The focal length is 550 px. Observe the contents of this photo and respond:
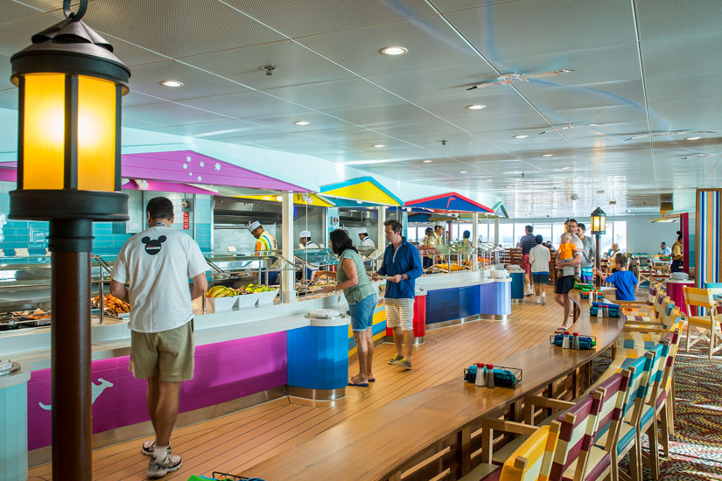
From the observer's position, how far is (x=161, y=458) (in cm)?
367

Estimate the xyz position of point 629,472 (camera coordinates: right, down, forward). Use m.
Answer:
(1.96, 1.69, 4.04)

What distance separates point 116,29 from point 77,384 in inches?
106

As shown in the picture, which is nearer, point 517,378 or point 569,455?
point 569,455

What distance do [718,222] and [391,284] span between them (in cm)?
792

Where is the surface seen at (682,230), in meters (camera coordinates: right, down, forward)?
(9.55, -0.30, 16.45)

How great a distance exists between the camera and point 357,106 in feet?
17.7

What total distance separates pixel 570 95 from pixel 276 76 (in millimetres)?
2651

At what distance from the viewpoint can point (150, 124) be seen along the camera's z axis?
20.4 ft

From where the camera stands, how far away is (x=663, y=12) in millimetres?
3123

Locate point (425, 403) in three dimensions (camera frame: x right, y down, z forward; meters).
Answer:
(0.34, 0.86, 2.92)

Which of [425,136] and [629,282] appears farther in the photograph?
[629,282]

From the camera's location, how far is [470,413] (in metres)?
2.76

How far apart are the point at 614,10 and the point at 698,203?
9458 millimetres

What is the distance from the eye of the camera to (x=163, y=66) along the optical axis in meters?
4.05

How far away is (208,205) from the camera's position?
834cm

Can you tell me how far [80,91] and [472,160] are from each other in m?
8.50

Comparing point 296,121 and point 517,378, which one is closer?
point 517,378

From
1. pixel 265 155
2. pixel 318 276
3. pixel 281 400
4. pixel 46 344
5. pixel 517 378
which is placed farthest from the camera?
pixel 265 155

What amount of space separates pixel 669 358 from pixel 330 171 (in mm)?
6670

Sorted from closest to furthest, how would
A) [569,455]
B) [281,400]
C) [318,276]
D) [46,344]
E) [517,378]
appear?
[569,455]
[517,378]
[46,344]
[281,400]
[318,276]

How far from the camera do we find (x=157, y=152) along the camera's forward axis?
5.46 m

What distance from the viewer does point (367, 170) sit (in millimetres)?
10704
